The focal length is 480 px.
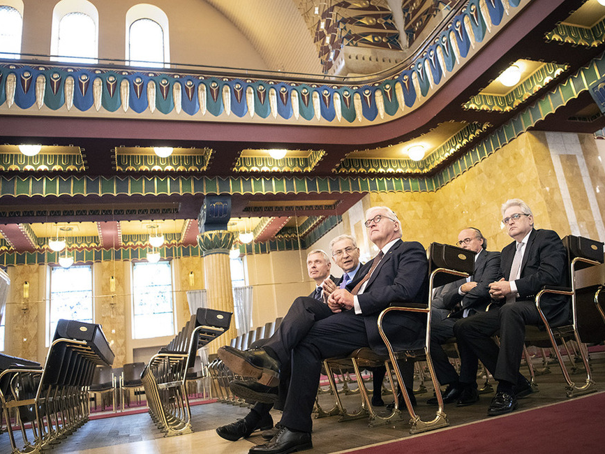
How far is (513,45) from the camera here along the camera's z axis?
21.9 feet

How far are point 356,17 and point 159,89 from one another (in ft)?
16.6

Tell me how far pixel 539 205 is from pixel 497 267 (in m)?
5.67

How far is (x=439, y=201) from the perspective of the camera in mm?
11372

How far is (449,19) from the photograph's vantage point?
7947 mm

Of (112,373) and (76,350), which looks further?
(112,373)

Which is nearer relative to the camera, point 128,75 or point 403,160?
point 128,75

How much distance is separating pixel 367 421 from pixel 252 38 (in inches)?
522

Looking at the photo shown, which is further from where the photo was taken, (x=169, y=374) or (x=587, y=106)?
(x=587, y=106)

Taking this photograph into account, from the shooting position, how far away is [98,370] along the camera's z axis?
11.2 metres

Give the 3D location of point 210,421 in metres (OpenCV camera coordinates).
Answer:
(-0.92, 1.93, 4.79)

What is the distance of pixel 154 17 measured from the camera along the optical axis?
13.5 m

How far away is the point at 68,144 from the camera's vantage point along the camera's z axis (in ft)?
26.4

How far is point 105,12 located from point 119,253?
701cm

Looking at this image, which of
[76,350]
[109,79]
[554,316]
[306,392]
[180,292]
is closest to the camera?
[306,392]

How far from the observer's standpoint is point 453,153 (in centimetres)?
1050

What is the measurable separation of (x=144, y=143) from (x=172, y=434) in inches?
227

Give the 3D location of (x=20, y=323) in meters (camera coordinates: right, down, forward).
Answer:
(-8.00, 2.72, 13.69)

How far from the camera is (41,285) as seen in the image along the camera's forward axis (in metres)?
14.4

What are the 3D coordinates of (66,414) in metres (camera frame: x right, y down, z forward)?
(-2.58, 2.05, 5.28)

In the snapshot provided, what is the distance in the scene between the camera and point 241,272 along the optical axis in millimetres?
16278

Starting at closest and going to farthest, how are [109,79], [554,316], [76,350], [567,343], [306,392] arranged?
1. [306,392]
2. [554,316]
3. [76,350]
4. [567,343]
5. [109,79]

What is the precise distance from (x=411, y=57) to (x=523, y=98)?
2141mm
